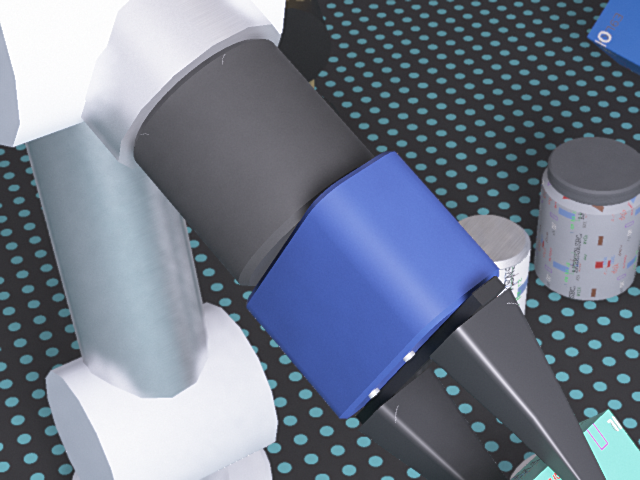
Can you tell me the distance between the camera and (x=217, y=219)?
52.3 centimetres

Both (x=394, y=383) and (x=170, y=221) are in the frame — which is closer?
(x=394, y=383)

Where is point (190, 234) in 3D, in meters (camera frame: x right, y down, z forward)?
(-0.118, -0.005, 1.255)

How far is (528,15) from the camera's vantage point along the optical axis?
154.9cm

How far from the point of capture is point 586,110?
1397 millimetres

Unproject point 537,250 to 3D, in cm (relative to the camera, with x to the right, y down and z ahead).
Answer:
(18.7, 0.9, 117.9)

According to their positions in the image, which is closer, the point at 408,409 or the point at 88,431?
the point at 408,409

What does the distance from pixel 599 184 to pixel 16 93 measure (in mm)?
679

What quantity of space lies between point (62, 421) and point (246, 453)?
12.7 cm

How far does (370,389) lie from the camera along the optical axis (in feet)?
1.74

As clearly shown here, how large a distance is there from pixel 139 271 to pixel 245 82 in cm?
33.6

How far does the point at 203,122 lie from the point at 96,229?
1.042 feet

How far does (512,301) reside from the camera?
50.2 centimetres

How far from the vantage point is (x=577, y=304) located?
1168mm

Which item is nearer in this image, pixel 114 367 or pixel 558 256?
pixel 114 367

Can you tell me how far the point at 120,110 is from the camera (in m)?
0.53

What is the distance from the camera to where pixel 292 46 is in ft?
4.06
